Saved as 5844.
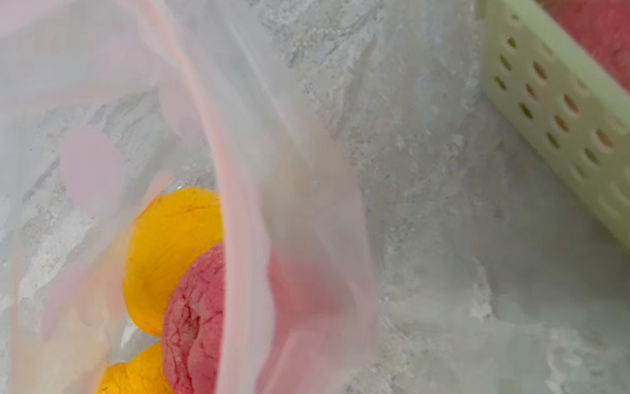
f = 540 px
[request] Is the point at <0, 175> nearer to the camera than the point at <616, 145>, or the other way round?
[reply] point at <616, 145>
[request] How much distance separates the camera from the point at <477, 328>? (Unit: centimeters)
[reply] 25.3
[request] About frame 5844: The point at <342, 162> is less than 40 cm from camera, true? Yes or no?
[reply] yes
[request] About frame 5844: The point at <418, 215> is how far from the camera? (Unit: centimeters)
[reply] 27.1
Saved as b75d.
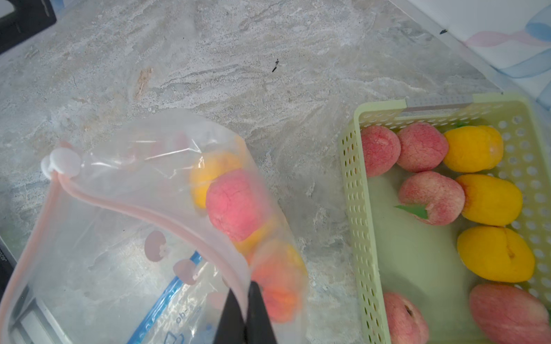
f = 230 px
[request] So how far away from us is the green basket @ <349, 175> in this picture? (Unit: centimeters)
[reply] 33.9
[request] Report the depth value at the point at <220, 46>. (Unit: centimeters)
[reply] 37.9
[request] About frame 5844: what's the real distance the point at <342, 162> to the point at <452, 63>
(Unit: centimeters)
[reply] 6.2
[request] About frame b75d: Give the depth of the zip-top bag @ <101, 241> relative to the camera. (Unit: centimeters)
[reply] 31.6
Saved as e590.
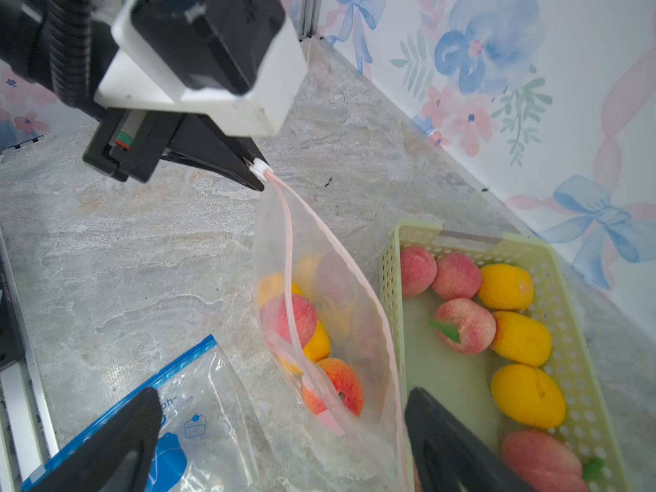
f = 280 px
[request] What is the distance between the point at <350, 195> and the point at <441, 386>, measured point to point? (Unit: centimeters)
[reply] 29.4
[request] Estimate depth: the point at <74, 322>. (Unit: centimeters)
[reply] 31.6
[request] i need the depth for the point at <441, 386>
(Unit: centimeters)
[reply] 38.8
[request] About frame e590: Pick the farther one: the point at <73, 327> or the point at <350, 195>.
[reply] point at <350, 195>
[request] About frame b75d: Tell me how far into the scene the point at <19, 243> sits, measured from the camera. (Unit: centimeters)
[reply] 30.7
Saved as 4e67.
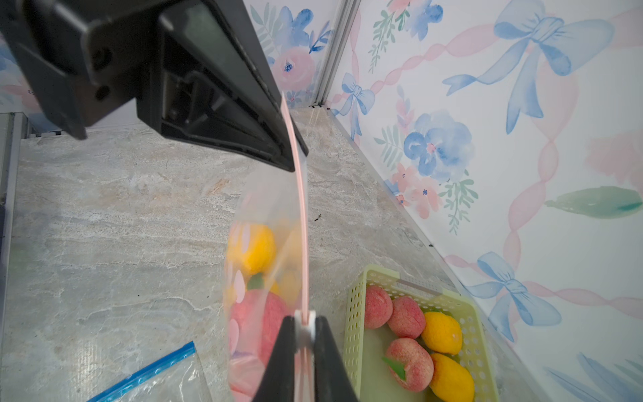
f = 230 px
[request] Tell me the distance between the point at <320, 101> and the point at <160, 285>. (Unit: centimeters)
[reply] 66.0
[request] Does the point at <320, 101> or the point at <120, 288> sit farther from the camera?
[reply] point at <320, 101>
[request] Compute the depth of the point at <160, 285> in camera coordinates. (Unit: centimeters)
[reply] 35.4
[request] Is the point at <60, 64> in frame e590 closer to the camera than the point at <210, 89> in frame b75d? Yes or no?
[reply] yes
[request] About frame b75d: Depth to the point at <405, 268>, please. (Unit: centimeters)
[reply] 35.8
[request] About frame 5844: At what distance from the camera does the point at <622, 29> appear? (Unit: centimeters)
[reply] 22.1
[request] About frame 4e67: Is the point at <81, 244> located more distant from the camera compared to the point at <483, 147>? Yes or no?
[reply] no
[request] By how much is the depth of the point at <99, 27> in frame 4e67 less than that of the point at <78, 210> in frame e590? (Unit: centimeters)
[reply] 31.1
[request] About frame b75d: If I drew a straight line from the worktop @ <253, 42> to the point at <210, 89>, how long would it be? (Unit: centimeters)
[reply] 10.7
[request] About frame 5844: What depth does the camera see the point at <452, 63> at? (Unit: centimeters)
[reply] 29.1
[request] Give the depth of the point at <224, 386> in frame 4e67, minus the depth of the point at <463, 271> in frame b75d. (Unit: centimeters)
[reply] -5.4
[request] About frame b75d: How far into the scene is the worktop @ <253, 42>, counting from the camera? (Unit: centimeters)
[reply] 38.5
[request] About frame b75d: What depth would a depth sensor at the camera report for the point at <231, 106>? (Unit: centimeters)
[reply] 36.7
